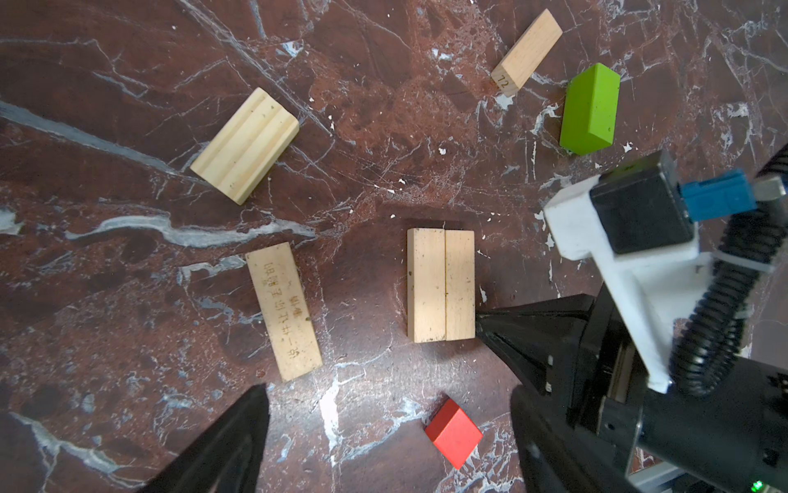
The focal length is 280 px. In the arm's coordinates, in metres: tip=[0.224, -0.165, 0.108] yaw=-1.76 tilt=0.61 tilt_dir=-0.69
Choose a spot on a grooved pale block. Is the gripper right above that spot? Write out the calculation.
Grooved pale block: at (239, 156)
Where the gripper would land: (341, 334)
Gap right in the image ≈ -0.063 m
Gap up in the image ≈ 0.104 m
Image right, in the arm's axes = (cos(yaw), sin(yaw)) = (cos(-1.76), sin(-1.76)) = (-0.188, -0.982)
Image up, in the arm's axes = (-sin(yaw), cos(yaw)) = (0.982, -0.188)
Move = gap right × image right + gap up × image up = -0.063 × (-0.188, -0.982) + 0.104 × (0.982, -0.188) = (0.114, 0.042) m
New position = tip + move = (0.224, -0.165) + (0.114, 0.042) = (0.338, -0.123) m
Length of the move = √(0.114² + 0.042²) = 0.121 m
Lined up (within 0.02 m)? 0.121 ≥ 0.02, so no
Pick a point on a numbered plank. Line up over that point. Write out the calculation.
Numbered plank: at (272, 262)
Where the gripper would land: (341, 334)
Gap right in the image ≈ -0.044 m
Gap up in the image ≈ 0.047 m
Image right, in the arm's axes = (cos(yaw), sin(yaw)) = (cos(-1.76), sin(-1.76)) = (-0.188, -0.982)
Image up, in the arm's axes = (-sin(yaw), cos(yaw)) = (0.982, -0.188)
Move = gap right × image right + gap up × image up = -0.044 × (-0.188, -0.982) + 0.047 × (0.982, -0.188) = (0.054, 0.034) m
New position = tip + move = (0.224, -0.165) + (0.054, 0.034) = (0.278, -0.131) m
Length of the move = √(0.054² + 0.034²) = 0.064 m
Lined up already (within 0.02 m)? 0.064 ≥ 0.02, so no
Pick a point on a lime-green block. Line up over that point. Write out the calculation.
Lime-green block: at (592, 93)
Where the gripper would land: (341, 334)
Gap right in the image ≈ 0.209 m
Gap up in the image ≈ 0.180 m
Image right, in the arm's axes = (cos(yaw), sin(yaw)) = (cos(-1.76), sin(-1.76)) = (-0.188, -0.982)
Image up, in the arm's axes = (-sin(yaw), cos(yaw)) = (0.982, -0.188)
Move = gap right × image right + gap up × image up = 0.209 × (-0.188, -0.982) + 0.180 × (0.982, -0.188) = (0.137, -0.239) m
New position = tip + move = (0.224, -0.165) + (0.137, -0.239) = (0.361, -0.404) m
Length of the move = √(0.137² + (-0.239)²) = 0.275 m
Lined up already (within 0.02 m)? 0.275 ≥ 0.02, so no
